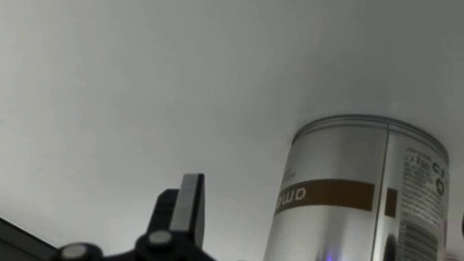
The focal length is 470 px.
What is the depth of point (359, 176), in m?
0.185
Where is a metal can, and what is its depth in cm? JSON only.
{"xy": [359, 223], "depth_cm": 17.4}
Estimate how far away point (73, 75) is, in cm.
24.0
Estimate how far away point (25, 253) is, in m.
0.607
